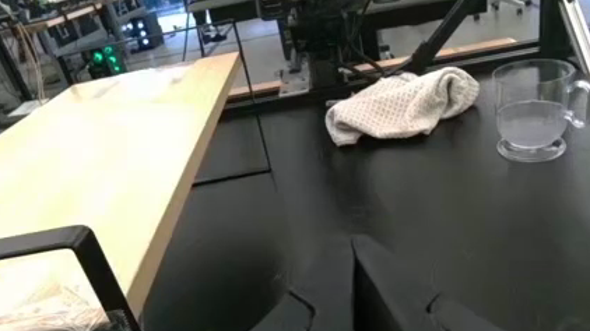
Query: How far would I have to move to get from the surface at (9, 314) to the surface at (504, 239) in a straight line, in m? Just the number.
Result: 0.331
Query: whats closer to the camera the surface at (504, 239) or the surface at (448, 111)
Result: surface at (504, 239)
Query: what depth is the surface at (413, 130) at
In m, please. Just the number.
Result: 0.540
Query: Which is nearer in depth, the surface at (585, 38) or the surface at (453, 293)?
Result: surface at (453, 293)
Query: Estimate the distance from the camera to the surface at (478, 292). In m, please. Just the number.
Result: 0.310
Query: Work out how far the surface at (9, 314) is from the camera's viewpoint. In m, please. Just the number.
Result: 0.162
